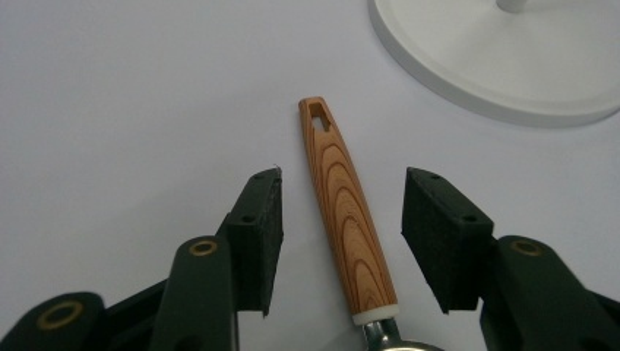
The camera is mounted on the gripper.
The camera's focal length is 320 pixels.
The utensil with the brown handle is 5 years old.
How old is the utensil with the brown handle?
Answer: The utensil with the brown handle is 5 years old.
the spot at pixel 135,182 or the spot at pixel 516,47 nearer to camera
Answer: The spot at pixel 135,182.
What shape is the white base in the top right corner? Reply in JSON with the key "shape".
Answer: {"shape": "round"}
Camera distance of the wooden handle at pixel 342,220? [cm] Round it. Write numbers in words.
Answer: Fourteen centimetres.
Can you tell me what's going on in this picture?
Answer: The two black fingers of a gripper are positioned on either side of a utensil with a wood-grain handle lying on a white surface, with part of a white disc-shaped base nearby.
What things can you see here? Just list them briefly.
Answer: Black gripper fingers, a wood-patterned utensil handle, a white round base, a white surface
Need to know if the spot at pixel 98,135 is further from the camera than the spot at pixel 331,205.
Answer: Yes.
